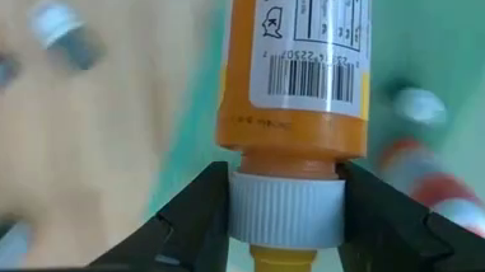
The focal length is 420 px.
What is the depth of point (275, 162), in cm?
9.0
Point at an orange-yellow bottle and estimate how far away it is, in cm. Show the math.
Pixel: (294, 94)
Edge pixels: (219, 110), (365, 118)
Size in the image = √((365 - 219)² + (118 - 110)²) = 146 px
Physical size ≈ 3.3 cm
Depth = focal length · physical size / size in the image = 420 · 3.3 / 146 = 9.5 cm
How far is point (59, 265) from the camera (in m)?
0.320
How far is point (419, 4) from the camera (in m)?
0.257
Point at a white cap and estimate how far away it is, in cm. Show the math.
Pixel: (285, 216)
Edge pixels: (284, 248), (289, 180)
Size in the image = √((289 - 284)² + (248 - 180)²) = 68 px
Physical size ≈ 1.4 cm
Depth = focal length · physical size / size in the image = 420 · 1.4 / 68 = 8.6 cm
